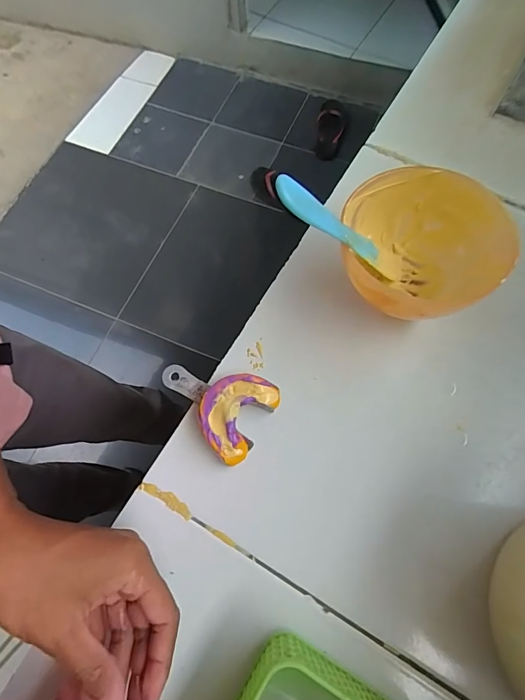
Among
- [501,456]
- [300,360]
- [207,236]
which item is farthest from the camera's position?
[207,236]

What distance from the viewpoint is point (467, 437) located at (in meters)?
0.326

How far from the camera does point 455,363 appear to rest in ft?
1.129

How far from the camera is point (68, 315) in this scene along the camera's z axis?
1.305 meters

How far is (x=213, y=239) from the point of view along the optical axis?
144.8cm

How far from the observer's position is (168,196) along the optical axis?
1.451m

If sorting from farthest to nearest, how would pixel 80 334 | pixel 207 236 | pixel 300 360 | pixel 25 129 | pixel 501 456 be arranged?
pixel 25 129 > pixel 207 236 > pixel 80 334 > pixel 300 360 > pixel 501 456

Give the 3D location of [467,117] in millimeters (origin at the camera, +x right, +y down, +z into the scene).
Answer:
(224, -254, 451)

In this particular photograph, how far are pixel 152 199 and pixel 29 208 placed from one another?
1.488 ft

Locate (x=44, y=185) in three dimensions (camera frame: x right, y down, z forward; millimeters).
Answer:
(-815, -614, 1520)

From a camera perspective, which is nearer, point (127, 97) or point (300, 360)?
point (300, 360)

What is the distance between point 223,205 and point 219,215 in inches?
1.96

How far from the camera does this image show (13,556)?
0.218 meters

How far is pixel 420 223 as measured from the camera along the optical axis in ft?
1.156

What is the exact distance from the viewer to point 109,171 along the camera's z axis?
5.012 ft

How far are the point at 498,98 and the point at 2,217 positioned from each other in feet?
5.209

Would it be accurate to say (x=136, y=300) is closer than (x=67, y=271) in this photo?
No

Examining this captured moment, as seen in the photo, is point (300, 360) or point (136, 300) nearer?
point (300, 360)

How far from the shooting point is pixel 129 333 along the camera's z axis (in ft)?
4.251

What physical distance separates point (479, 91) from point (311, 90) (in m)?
1.409

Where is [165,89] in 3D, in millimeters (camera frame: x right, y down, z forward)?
(-393, -1052, 1654)

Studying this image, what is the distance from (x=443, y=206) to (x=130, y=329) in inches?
44.12

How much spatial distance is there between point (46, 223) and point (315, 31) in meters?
1.243
